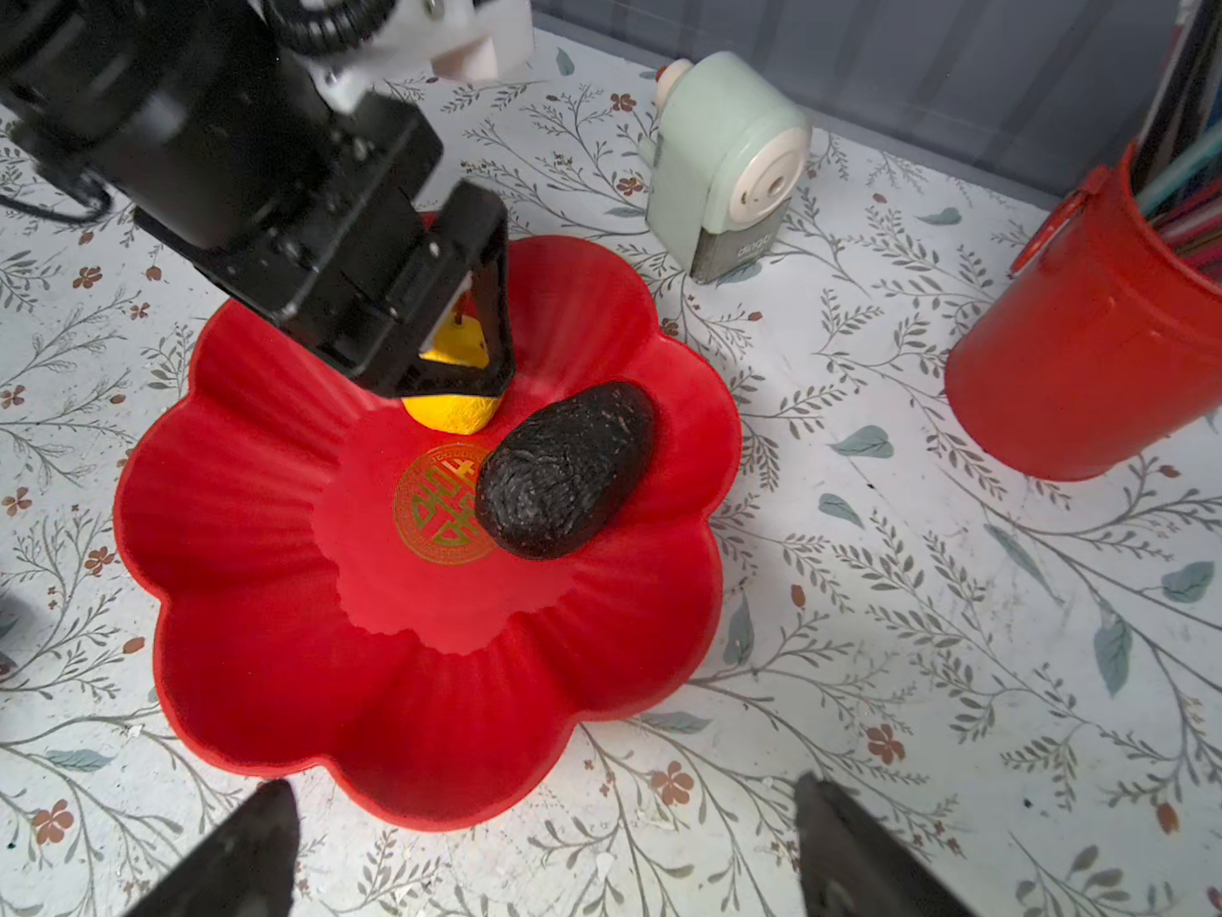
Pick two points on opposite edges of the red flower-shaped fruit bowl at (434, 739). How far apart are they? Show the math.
Real size ~ 22.5 cm
Opposite edges: (160, 607), (734, 481)
Size in the image = sqrt((734 - 160)**2 + (607 - 481)**2) = 588 px
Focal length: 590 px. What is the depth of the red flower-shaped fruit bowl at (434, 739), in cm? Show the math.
Distance from the camera = focal length * real size / size in the image = 590 * 22.5 / 588 = 22.6 cm
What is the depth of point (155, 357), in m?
0.33
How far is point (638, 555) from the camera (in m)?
0.26
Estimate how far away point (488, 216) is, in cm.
17.7
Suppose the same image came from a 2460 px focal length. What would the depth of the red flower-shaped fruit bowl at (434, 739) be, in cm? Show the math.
Distance from the camera = focal length * real size / size in the image = 2460 * 22.5 / 588 = 94.1 cm
